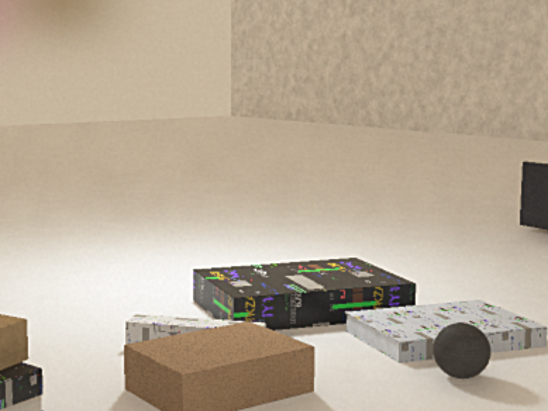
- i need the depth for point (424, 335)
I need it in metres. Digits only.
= 1.23
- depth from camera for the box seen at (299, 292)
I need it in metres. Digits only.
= 1.35
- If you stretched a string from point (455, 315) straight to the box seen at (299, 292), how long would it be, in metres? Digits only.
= 0.22
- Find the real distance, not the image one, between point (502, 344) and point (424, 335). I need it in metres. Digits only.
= 0.11
